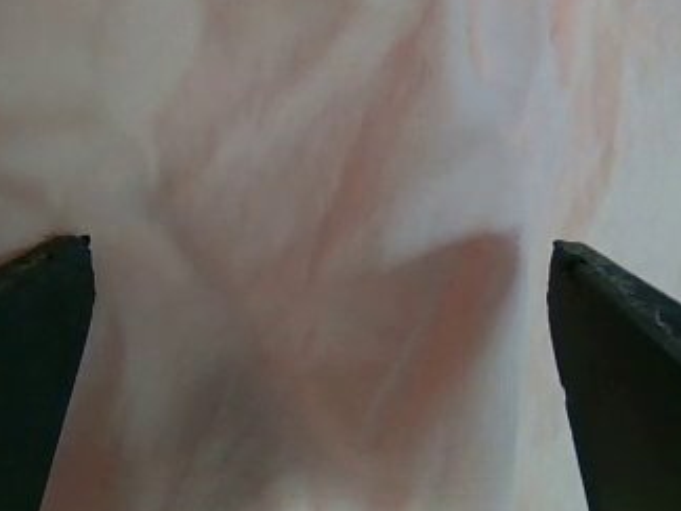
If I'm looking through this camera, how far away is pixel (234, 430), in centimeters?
about 16.6 centimeters
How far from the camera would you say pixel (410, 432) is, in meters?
about 0.180 meters
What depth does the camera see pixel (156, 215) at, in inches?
about 5.7 inches
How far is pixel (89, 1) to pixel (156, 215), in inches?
about 1.5 inches
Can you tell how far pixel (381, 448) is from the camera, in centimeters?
about 17.9 centimeters
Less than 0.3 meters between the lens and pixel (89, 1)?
yep
